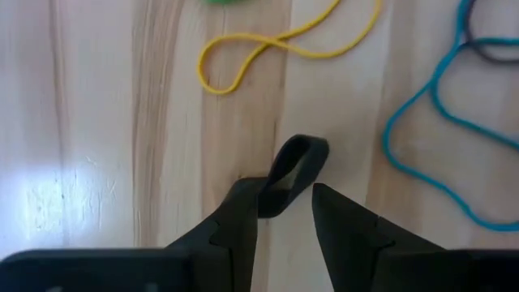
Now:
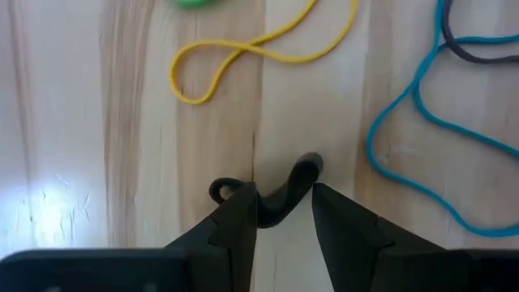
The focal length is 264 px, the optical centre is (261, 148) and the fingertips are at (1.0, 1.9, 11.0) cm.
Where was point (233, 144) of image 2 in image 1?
[254, 133]
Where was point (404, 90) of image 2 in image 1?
[422, 87]
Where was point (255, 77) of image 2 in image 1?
[278, 71]
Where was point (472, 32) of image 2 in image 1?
[492, 32]
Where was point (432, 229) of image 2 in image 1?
[442, 222]
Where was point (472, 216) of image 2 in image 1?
[482, 210]
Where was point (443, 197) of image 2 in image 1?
[454, 191]
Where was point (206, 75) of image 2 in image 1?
[232, 67]
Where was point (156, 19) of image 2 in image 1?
[186, 14]
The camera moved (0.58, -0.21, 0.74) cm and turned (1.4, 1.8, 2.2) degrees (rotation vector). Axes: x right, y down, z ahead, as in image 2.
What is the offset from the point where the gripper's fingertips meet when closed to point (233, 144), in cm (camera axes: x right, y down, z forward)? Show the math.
In image 1: (254, 133)
Lens distortion: small, but the parallax is too slight for a reliable depth
Depth by eye ≈ 12.6 cm
Right of the camera = (x − centre x) × depth ÷ focal length = (233 − 261) × 12.6 ÷ 264 = -1.3 cm
Down from the camera = (y − centre y) × depth ÷ focal length = (144 − 148) × 12.6 ÷ 264 = -0.2 cm
Offset = (right, down, depth) − fingertips = (-1.3, -0.2, 12.6) − (1.0, 1.9, 11.0) = (-2.3, -2.1, 1.6) cm
Is that point where the fingertips would close? no
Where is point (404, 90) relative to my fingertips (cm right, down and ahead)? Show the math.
In image 1: (422, 87)
Lens distortion: small
Corrected for the turn = (422, 87) rotated by (-1.4, -1.8, -2.2) degrees = (408, 89)
Shift in x = 408 − 404 = 4 px, too small to triangulate
Depth by eye ≈ 10.7 cm
Right of the camera = (x − centre x) × depth ÷ focal length = (404 − 261) × 10.7 ÷ 264 = 5.8 cm
Down from the camera = (y − centre y) × depth ÷ focal length = (90 − 148) × 10.7 ÷ 264 = -2.4 cm
Offset = (right, down, depth) − fingertips = (5.8, -2.4, 10.7) − (1.0, 1.9, 11.0) = (4.8, -4.3, -0.3) cm
Is that point where the fingertips would close? no
